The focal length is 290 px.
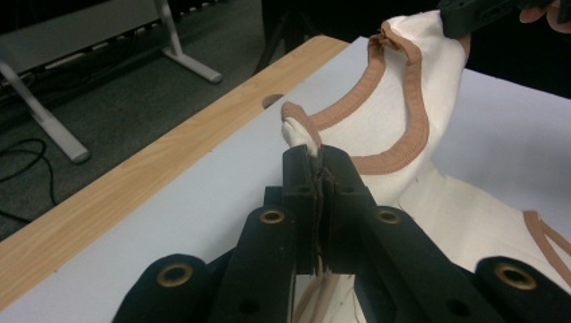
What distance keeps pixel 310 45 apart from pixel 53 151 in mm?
1284

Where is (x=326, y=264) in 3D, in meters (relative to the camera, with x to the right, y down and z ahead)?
(0.012, 0.030, 0.085)

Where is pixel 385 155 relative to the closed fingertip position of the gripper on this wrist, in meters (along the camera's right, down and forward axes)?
(0.045, -0.011, 0.047)

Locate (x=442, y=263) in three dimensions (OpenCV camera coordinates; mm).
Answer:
(30, 20, 56)

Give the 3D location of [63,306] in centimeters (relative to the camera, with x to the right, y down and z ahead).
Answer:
(-19.6, 12.7, 25.6)

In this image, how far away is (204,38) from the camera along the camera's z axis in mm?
1933

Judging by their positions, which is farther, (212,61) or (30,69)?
(212,61)

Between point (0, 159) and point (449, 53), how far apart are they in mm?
1694

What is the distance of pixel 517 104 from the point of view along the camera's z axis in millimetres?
426

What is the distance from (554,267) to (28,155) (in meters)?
1.691

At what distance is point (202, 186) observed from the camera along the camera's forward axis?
34.0 cm

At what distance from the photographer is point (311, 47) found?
1.946 feet

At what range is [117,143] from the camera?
130.9 centimetres

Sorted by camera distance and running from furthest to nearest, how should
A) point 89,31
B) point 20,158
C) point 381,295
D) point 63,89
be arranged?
point 63,89, point 89,31, point 20,158, point 381,295

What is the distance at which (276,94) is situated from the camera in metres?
0.493

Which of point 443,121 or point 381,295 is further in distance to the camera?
point 443,121

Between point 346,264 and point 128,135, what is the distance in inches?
57.94

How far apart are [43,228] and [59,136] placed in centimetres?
120.7

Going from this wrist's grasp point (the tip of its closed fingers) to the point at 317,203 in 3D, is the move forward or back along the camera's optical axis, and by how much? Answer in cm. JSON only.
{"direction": "back", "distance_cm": 3.0}

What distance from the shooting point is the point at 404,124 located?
0.176 meters

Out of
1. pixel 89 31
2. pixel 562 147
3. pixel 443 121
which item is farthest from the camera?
pixel 89 31

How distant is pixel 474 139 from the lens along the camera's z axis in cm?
38.1

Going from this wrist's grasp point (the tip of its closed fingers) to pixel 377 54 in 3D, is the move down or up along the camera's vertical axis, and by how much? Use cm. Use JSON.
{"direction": "up", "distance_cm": 7.9}

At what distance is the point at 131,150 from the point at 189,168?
1.081 m

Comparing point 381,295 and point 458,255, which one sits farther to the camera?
point 458,255

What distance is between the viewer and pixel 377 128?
171 millimetres

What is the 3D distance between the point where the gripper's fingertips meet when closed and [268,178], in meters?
0.233
